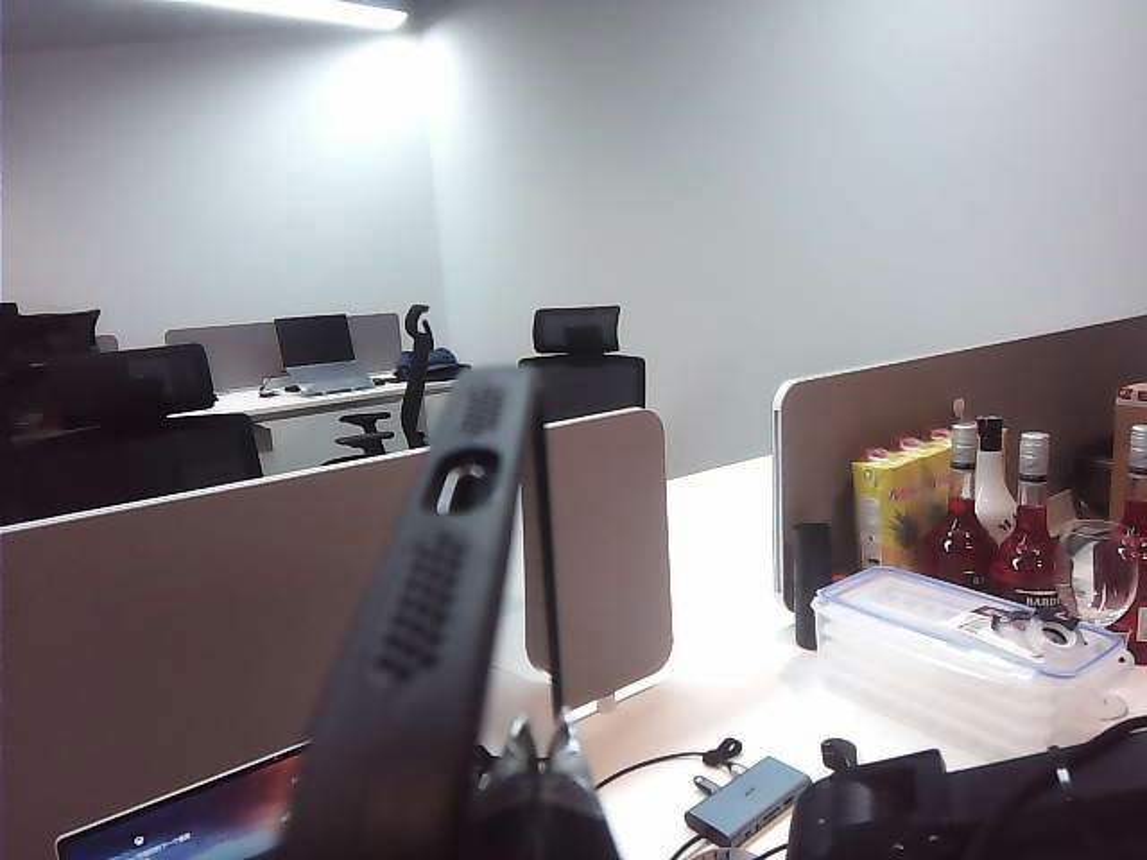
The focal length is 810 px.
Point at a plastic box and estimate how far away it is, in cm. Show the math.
Pixel: (909, 644)
Opposite edges: (941, 736), (984, 594)
Span in pixels = sqrt((984 - 941)^2 + (736 - 594)^2) = 148 px
True span: about 16.3 cm
Distance = focal length * true span / span in pixels = 810 * 16.3 / 148 = 89.2 cm
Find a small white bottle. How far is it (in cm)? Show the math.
Pixel: (993, 497)
Opposite edges: (995, 416), (995, 540)
Span in pixels = 540 - 416 = 124 px
True span: about 16.1 cm
Distance = focal length * true span / span in pixels = 810 * 16.1 / 124 = 105.2 cm
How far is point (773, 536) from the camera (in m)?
1.099
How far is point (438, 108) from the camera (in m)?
4.743
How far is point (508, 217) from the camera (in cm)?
430.7
